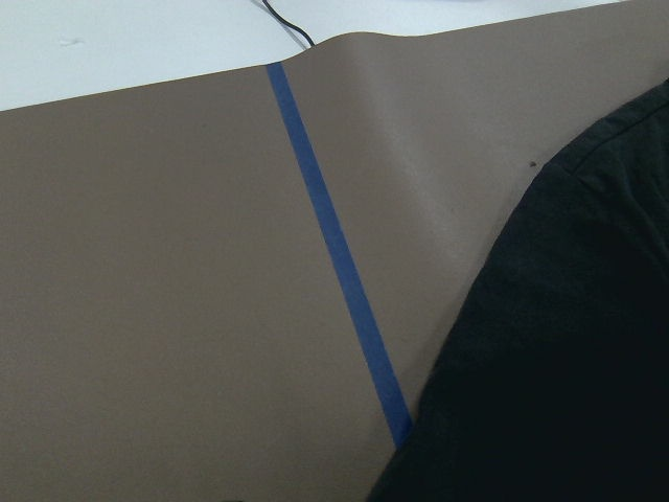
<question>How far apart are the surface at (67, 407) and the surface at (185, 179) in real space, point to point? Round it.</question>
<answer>about 5 inches</answer>
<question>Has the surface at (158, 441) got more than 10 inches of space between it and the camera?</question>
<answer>no</answer>
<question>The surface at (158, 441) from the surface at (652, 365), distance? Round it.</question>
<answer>about 8 inches</answer>
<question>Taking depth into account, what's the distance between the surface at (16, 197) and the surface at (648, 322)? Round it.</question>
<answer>about 12 inches</answer>
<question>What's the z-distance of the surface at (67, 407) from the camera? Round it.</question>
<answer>about 8 inches</answer>
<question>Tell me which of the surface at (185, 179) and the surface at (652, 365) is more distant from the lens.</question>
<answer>the surface at (185, 179)</answer>
